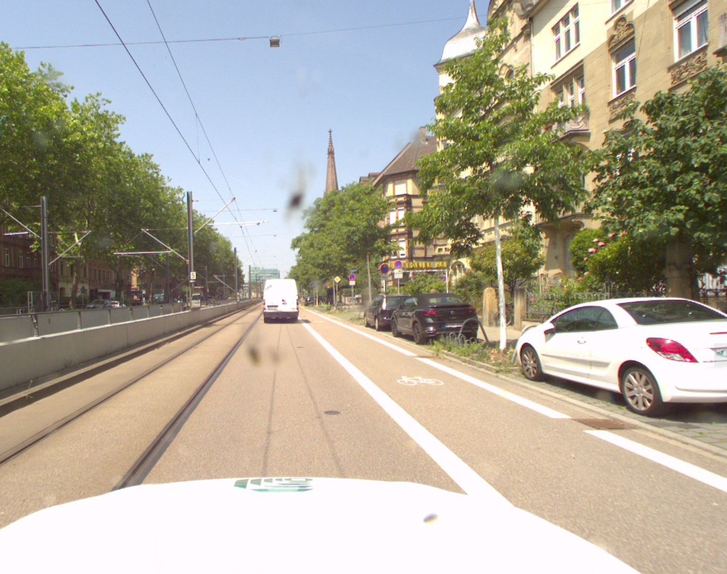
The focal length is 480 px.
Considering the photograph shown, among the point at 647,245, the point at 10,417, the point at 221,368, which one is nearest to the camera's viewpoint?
the point at 10,417

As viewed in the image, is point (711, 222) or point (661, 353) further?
point (711, 222)

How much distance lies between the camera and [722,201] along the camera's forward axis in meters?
10.2

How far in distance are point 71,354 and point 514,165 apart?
10037mm

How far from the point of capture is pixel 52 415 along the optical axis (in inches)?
225

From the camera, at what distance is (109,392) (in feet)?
24.0

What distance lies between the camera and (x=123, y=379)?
8.57 meters

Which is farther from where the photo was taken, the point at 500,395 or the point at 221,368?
the point at 221,368

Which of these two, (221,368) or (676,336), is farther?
(221,368)

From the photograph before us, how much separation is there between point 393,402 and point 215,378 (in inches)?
142

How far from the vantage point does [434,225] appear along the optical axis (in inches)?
452

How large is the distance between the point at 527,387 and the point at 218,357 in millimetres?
7115

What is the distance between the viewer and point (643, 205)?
12.9m

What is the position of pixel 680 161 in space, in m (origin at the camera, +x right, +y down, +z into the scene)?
(5.74, -2.32, 10.56)

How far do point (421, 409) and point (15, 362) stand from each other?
637 cm

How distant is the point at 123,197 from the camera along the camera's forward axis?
43.4 m

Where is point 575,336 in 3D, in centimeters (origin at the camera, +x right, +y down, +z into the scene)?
(300, 73, 795)

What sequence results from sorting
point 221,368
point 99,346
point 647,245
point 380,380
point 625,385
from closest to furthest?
point 625,385
point 380,380
point 221,368
point 99,346
point 647,245

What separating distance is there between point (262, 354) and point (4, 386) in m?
6.67

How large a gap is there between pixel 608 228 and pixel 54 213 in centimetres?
3310

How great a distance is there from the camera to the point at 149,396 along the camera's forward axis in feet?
23.4

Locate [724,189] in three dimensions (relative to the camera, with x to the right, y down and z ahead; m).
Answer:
(6.02, -1.65, 9.84)

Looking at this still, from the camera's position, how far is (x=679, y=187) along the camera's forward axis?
10.7 m
